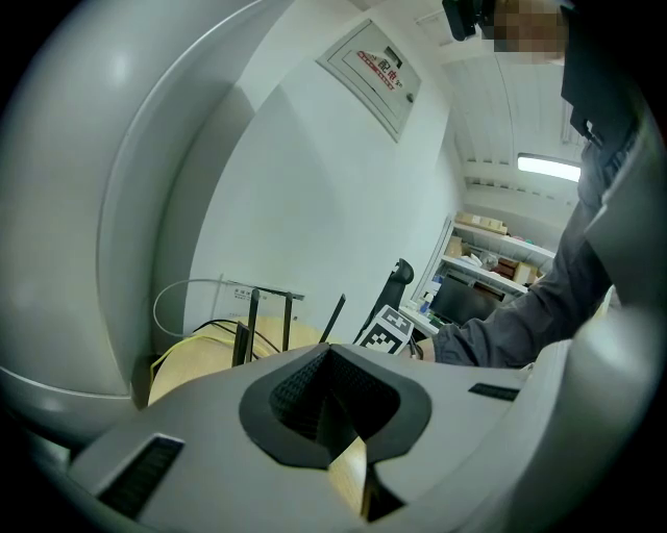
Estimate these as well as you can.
how far away is the spot at pixel (451,170) from the camera in this shot
[centimeters] Return JSON. -> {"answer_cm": 146.6}
Depth reading at the spot at pixel (290,209)? [centimeters] Return JSON. -> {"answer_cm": 48.0}
What's the depth of the spot at pixel (414,161) in this frame? [centimeters] Return JSON. -> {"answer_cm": 71.2}
